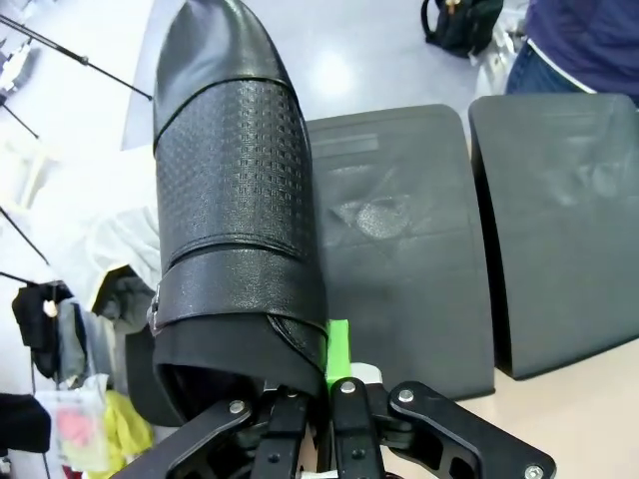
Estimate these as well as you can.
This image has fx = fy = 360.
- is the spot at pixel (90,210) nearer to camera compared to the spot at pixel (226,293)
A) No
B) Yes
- A) No
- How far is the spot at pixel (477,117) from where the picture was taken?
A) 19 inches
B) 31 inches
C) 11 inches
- C) 11 inches
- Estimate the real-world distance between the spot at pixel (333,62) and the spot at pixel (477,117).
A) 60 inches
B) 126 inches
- A) 60 inches
